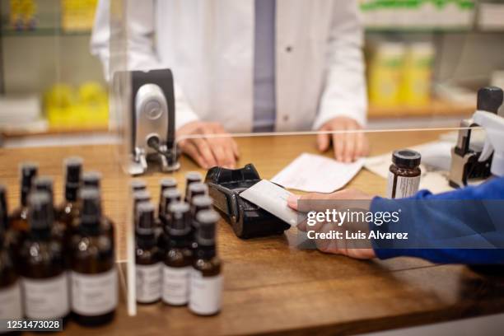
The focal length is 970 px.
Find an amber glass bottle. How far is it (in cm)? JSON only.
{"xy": [92, 265], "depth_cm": 109.8}
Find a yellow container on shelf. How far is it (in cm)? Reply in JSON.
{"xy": [385, 74], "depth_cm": 256.9}
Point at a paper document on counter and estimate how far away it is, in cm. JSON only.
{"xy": [317, 174], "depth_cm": 153.6}
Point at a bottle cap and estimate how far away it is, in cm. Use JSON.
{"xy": [27, 179], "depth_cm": 115.4}
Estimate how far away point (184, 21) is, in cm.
181.6
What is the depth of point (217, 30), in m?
1.832
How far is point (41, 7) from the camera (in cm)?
228.2
